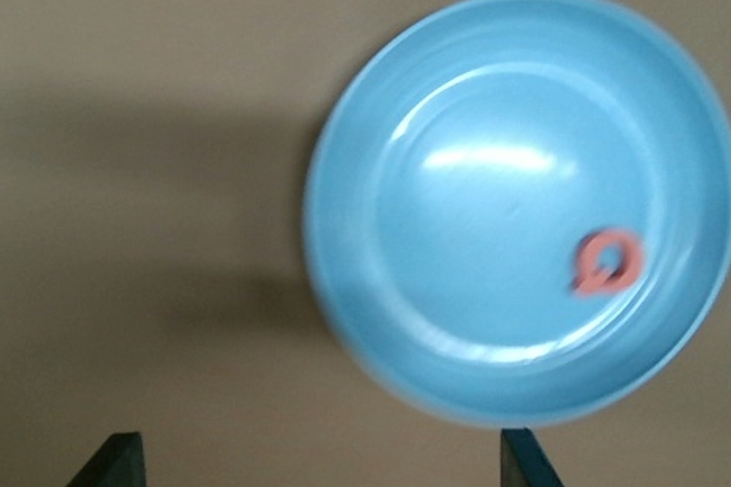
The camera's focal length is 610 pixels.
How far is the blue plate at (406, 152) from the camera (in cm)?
28.3
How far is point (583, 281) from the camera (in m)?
0.295
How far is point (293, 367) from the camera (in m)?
0.303
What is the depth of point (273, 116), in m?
0.286
